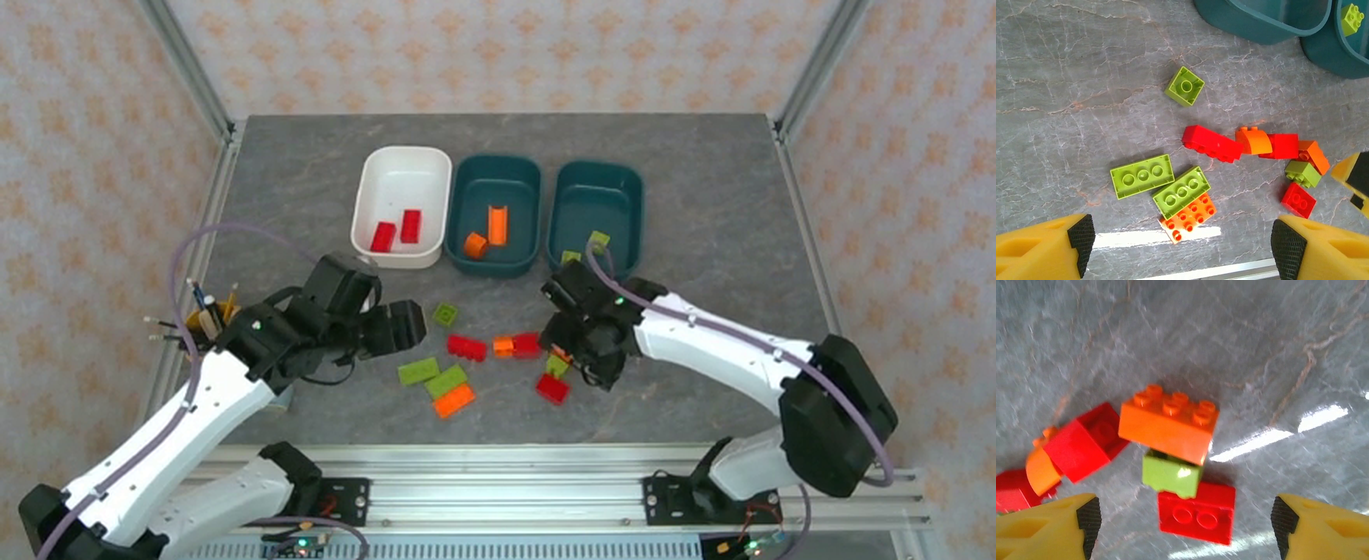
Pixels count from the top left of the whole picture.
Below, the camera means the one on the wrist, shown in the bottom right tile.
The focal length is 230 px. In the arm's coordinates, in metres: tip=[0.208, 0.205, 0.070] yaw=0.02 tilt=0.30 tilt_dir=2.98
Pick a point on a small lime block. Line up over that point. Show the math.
Small lime block: at (1171, 475)
Where the gripper would land: (1200, 468)
Offset right in the image ≈ -0.015 m
Offset up in the image ≈ -0.008 m
Image right, in the arm's axes = (cos(yaw), sin(yaw)) = (cos(0.02), sin(0.02)) = (1.000, 0.020)
Image up, in the arm's axes = (-sin(yaw), cos(yaw)) = (-0.020, 1.000)
Move = offset right × image right + offset up × image up = -0.015 × (1.000, 0.020) + (-0.008) × (-0.020, 1.000) = (-0.015, -0.008) m
Target = tip + move = (0.208, 0.205) + (-0.015, -0.008) = (0.193, 0.197) m
Distance to move = √((-0.015)² + (-0.008)²) = 0.017 m
Lined up before the move (within 0.02 m)? 0.017 < 0.02, so yes
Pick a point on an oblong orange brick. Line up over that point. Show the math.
Oblong orange brick: at (1168, 423)
Where the gripper would land: (1200, 468)
Offset right in the image ≈ -0.016 m
Offset up in the image ≈ 0.023 m
Image right, in the arm's axes = (cos(yaw), sin(yaw)) = (cos(0.02), sin(0.02)) = (1.000, 0.020)
Image up, in the arm's axes = (-sin(yaw), cos(yaw)) = (-0.020, 1.000)
Move = offset right × image right + offset up × image up = -0.016 × (1.000, 0.020) + 0.023 × (-0.020, 1.000) = (-0.016, 0.023) m
Target = tip + move = (0.208, 0.205) + (-0.016, 0.023) = (0.192, 0.228) m
Distance to move = √((-0.016)² + 0.023²) = 0.028 m
Lined up before the move (within 0.02 m)? 0.028 ≥ 0.02, so no
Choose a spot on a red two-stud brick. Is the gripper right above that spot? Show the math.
Red two-stud brick: at (1197, 514)
Where the gripper would land: (1200, 468)
Offset right in the image ≈ -0.003 m
Offset up in the image ≈ -0.042 m
Image right, in the arm's axes = (cos(yaw), sin(yaw)) = (cos(0.02), sin(0.02)) = (1.000, 0.020)
Image up, in the arm's axes = (-sin(yaw), cos(yaw)) = (-0.020, 1.000)
Move = offset right × image right + offset up × image up = -0.003 × (1.000, 0.020) + (-0.042) × (-0.020, 1.000) = (-0.002, -0.042) m
Target = tip + move = (0.208, 0.205) + (-0.002, -0.042) = (0.206, 0.163) m
Distance to move = √((-0.002)² + (-0.042)²) = 0.042 m
Lined up (within 0.02 m)? 0.042 ≥ 0.02, so no
